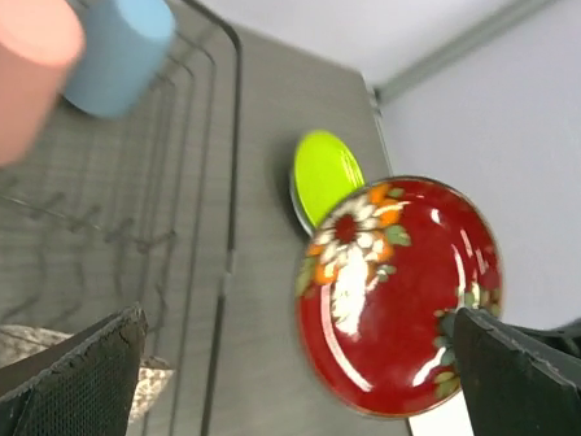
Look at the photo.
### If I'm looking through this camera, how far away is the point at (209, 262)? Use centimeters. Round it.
54 centimeters

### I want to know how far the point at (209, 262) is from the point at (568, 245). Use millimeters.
544 millimeters

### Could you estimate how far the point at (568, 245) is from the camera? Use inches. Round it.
29 inches

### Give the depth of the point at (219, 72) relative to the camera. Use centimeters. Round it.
66 centimeters

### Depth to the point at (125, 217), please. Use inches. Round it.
19 inches

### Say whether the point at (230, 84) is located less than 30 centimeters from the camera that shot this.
no

